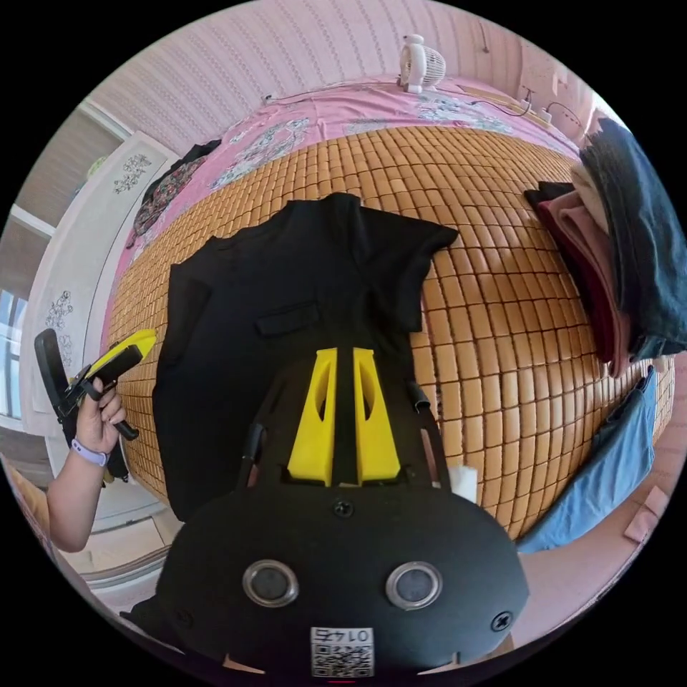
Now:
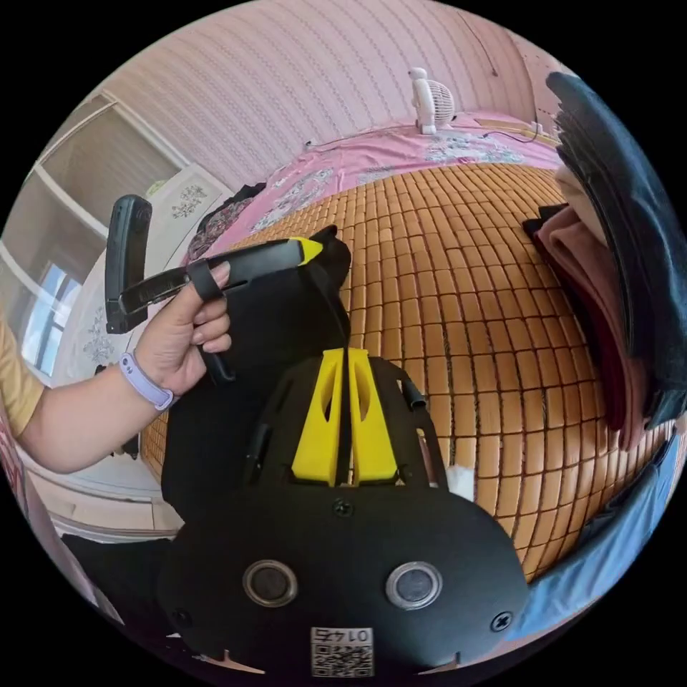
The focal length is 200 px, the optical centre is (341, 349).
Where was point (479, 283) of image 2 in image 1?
[495, 240]
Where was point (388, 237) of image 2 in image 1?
[402, 187]
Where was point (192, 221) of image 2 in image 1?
[137, 193]
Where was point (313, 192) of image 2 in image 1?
[290, 141]
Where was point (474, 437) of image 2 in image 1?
[515, 372]
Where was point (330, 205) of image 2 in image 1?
[319, 153]
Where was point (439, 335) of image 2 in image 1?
[475, 285]
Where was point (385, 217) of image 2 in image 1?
[392, 167]
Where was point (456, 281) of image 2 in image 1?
[477, 236]
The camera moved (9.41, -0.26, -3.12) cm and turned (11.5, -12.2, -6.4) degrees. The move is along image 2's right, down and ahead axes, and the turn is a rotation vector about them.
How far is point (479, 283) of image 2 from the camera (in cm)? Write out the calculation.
Same point in image 1: (495, 240)
Lens distortion: too large to triangulate
Estimated depth ≈ 19.8 cm
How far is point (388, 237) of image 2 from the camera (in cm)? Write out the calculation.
Same point in image 1: (402, 187)
Lens distortion: too large to triangulate
Estimated depth ≈ 28.6 cm
